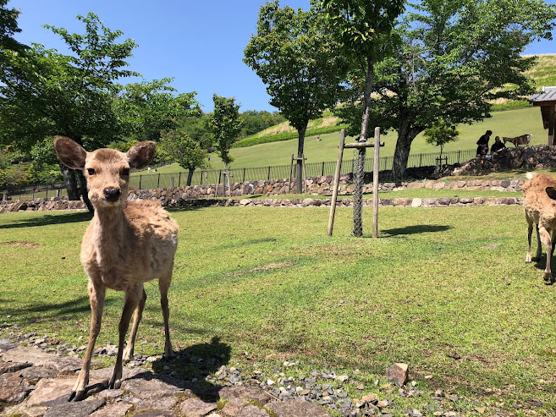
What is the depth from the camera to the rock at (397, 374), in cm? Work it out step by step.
Edges: (400, 362), (400, 386)
Physical span across the line of sight ~ 24.3 cm
Span in the image = 386 - 362 = 24 px
Focal length ~ 410 px
Distance from the camera = focal length * physical span / span in the image = 410 * 24.3 / 24 = 415.1 cm
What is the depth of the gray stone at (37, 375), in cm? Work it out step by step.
Edges: (23, 379), (51, 369)
Physical span across the line of sight ~ 30.2 cm
Span in the image = sqrt((51 - 23)**2 + (379 - 369)**2) = 30 px
Distance from the camera = focal length * physical span / span in the image = 410 * 30.2 / 30 = 412.7 cm
